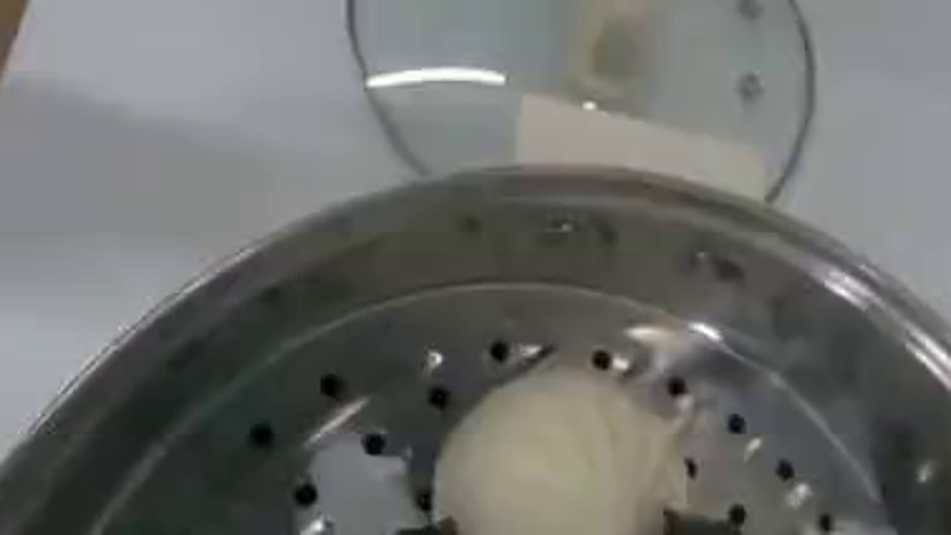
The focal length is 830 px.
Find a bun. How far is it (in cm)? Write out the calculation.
Position in the image: (553, 493)
Opposite edges: (434, 490), (686, 483)
Apparent size = √((686 − 434)² + (490 − 483)²) = 252 px
Physical size ≈ 6.6 cm
Distance from the camera = focal length × physical size / apparent size = 830 × 6.6 / 252 = 21.7 cm
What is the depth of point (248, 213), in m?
0.41
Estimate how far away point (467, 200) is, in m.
0.20
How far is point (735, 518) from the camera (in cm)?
26.9
